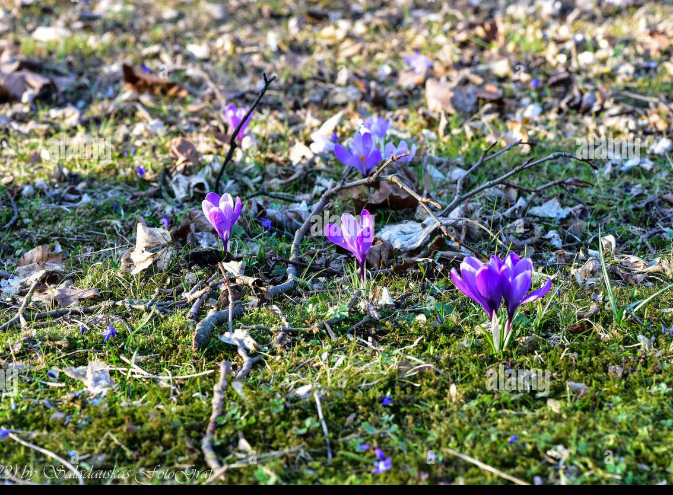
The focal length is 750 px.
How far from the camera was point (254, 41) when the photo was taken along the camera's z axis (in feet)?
19.7

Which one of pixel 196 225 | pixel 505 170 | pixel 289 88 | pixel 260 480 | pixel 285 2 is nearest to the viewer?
pixel 260 480

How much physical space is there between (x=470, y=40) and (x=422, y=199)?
3.46 m

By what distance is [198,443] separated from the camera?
225cm

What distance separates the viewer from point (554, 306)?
277 centimetres

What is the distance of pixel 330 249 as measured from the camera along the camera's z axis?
3348mm

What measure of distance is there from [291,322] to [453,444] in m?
0.86

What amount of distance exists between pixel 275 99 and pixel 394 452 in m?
3.35

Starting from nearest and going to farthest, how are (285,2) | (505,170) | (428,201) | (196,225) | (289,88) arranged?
1. (428,201)
2. (196,225)
3. (505,170)
4. (289,88)
5. (285,2)

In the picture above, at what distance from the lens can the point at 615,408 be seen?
7.54ft

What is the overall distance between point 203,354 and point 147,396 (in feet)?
0.87

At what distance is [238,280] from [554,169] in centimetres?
198

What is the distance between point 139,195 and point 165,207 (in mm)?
235

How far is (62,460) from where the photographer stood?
2.17 metres

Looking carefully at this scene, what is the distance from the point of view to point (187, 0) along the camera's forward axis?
6786 mm

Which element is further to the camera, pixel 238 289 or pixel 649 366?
pixel 238 289

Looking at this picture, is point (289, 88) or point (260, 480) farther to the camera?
point (289, 88)

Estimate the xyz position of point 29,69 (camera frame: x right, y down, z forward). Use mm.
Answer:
(-2256, -1307, 5539)

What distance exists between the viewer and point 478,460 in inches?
84.2

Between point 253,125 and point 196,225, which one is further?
point 253,125

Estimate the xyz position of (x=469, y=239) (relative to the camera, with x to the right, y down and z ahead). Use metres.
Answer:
(0.60, -0.04, 3.41)

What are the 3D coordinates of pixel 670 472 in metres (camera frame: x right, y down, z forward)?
(0.93, 0.63, 2.07)

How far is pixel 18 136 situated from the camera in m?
4.66
